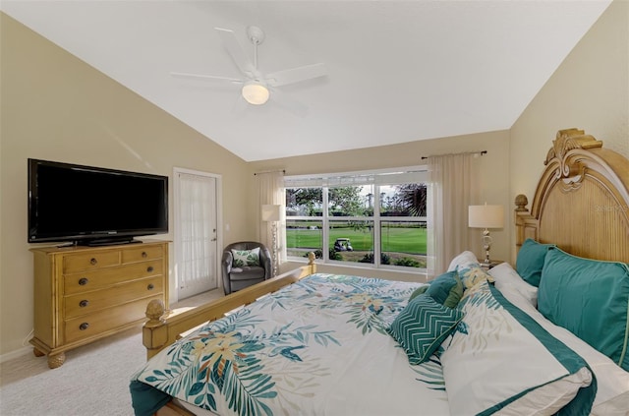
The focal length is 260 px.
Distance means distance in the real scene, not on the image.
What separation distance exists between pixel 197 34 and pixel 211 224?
9.74 feet

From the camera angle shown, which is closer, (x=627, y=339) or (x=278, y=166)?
(x=627, y=339)

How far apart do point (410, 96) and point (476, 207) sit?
1466 millimetres

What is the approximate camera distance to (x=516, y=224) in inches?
102

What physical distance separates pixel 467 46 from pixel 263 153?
3559 mm

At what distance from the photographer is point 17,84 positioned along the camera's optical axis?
8.21 ft

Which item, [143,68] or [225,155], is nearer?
[143,68]

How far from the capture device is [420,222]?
4047 millimetres

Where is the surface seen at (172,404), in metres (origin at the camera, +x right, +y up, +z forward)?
(-0.70, -0.97, 1.26)

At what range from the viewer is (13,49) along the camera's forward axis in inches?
97.8

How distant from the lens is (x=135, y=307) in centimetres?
288

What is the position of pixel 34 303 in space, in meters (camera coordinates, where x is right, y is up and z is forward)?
(-2.79, -0.95, 2.56)

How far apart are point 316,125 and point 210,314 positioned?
289 centimetres

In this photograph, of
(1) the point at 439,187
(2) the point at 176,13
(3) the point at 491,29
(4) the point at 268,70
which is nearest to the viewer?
(3) the point at 491,29

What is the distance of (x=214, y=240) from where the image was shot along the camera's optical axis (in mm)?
4652

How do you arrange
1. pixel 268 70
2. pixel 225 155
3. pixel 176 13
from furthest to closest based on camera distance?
1. pixel 225 155
2. pixel 268 70
3. pixel 176 13

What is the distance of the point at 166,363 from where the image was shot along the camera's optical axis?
1274 millimetres

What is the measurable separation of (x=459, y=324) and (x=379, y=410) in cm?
57

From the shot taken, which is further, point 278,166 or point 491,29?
point 278,166

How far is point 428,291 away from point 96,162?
3.79 m

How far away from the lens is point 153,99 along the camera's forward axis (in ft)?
11.8

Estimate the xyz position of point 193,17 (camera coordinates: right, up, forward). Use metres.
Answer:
(-1.10, 1.72, 2.32)

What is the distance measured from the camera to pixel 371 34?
214cm
